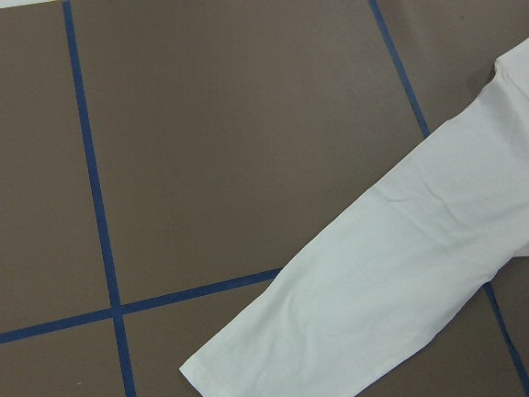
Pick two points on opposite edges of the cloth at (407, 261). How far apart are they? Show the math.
Real span ~ 16.1 cm
Opposite edges: (352, 204), (457, 312)
Apparent span = sqrt((457 - 352)**2 + (312 - 204)**2) = 151 px
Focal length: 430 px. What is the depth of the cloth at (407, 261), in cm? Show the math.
Depth = focal length * real span / apparent span = 430 * 16.1 / 151 = 45.8 cm
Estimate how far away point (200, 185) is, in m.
0.48
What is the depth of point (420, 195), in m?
0.50
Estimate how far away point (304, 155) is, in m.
0.51
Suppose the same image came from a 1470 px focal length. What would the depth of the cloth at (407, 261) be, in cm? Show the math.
Depth = focal length * real span / apparent span = 1470 * 16.1 / 151 = 156.7 cm
